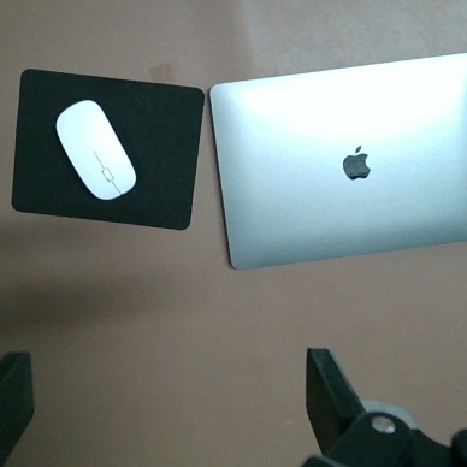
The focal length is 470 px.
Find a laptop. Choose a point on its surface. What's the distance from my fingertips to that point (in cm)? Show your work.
Where the fingertips would meet: at (171, 360), depth ≈ 16.4 cm
Laptop: at (354, 160), depth ≈ 52.0 cm
Ahead = object depth - fingertip depth = 52.0 - 16.4 = 35.6 cm
Right of the fingertips ≈ 18.1 cm
Down from the fingertips ≈ -8.9 cm
Distance = sqrt(ahead^2 + right^2 + down^2) = sqrt(35.6^2 + 18.1^2 + (-8.9)^2) = 40.9 cm
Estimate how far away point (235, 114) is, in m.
0.516
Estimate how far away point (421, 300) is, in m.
0.543
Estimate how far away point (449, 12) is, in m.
0.509
